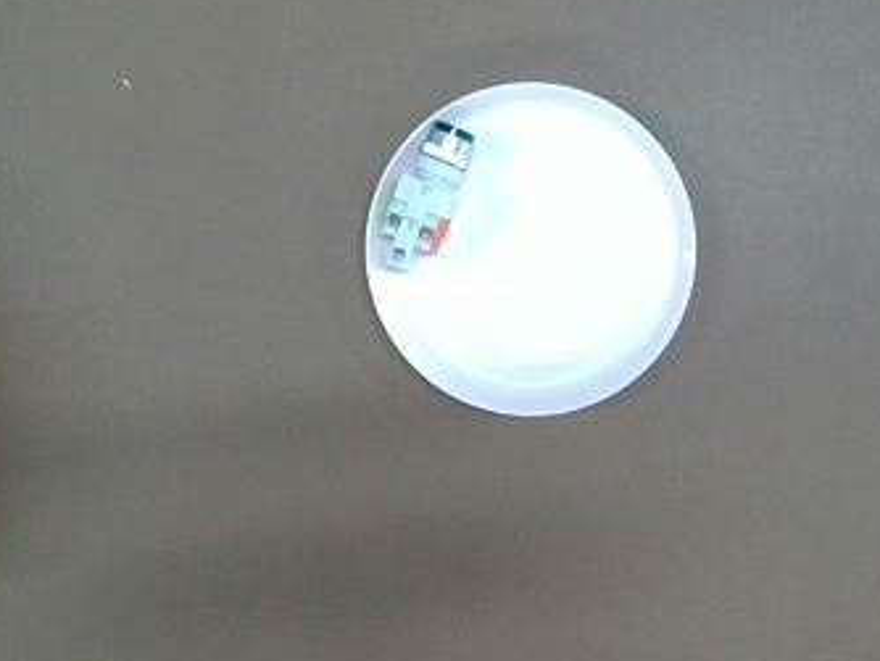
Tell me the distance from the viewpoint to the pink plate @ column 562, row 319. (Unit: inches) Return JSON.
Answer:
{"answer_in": 23.2}
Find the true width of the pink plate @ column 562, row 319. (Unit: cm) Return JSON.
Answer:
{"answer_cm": 18.6}
